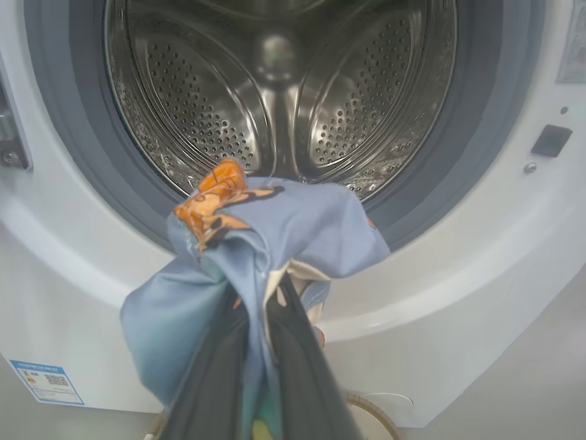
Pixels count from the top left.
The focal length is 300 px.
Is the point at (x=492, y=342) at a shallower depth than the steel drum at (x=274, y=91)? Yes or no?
Yes
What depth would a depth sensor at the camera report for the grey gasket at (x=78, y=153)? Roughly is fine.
21cm
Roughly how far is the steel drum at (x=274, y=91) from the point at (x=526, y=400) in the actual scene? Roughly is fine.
73cm
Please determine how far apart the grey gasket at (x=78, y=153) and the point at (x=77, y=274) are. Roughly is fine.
12cm
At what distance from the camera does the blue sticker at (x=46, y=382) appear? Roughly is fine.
34cm
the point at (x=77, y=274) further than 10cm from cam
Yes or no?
Yes
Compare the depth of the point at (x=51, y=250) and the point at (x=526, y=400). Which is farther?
The point at (x=526, y=400)
